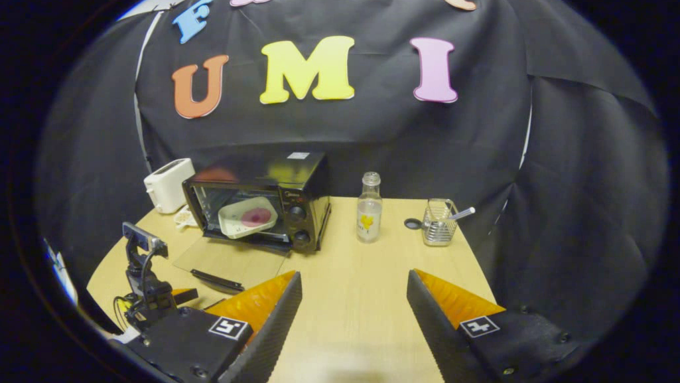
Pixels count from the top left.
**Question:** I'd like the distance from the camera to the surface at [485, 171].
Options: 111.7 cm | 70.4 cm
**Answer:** 70.4 cm

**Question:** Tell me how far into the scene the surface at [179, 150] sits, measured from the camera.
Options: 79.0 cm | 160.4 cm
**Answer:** 79.0 cm

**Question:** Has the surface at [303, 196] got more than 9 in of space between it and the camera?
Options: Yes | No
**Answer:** Yes

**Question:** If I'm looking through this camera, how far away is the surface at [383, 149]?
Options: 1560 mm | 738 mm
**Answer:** 738 mm

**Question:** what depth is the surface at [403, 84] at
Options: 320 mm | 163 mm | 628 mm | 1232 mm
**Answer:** 628 mm

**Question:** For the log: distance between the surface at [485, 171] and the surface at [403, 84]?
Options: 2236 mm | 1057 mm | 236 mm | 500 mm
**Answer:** 500 mm

